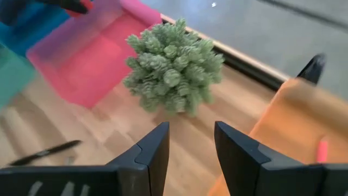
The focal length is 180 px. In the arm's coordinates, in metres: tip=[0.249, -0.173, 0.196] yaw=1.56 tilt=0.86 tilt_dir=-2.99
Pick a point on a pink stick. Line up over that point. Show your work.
Pink stick: pixel (323, 151)
Spot straight below the gripper: (206, 167)
Offset right in the image ≈ 0.179 m
Offset up in the image ≈ 0.019 m
Image right, in the arm's axes = (cos(yaw), sin(yaw)) = (cos(1.56), sin(1.56)) = (0.011, 1.000)
Image up, in the arm's axes = (-sin(yaw), cos(yaw)) = (-1.000, 0.011)
Move = offset right × image right + offset up × image up = 0.179 × (0.011, 1.000) + 0.019 × (-1.000, 0.011) = (-0.017, 0.179) m
Goal = tip + move = (0.249, -0.173) + (-0.017, 0.179) = (0.232, 0.006) m
Distance to move = √((-0.017)² + 0.179²) = 0.180 m
Lined up to begin with (within 0.02 m)? 0.180 ≥ 0.02, so no
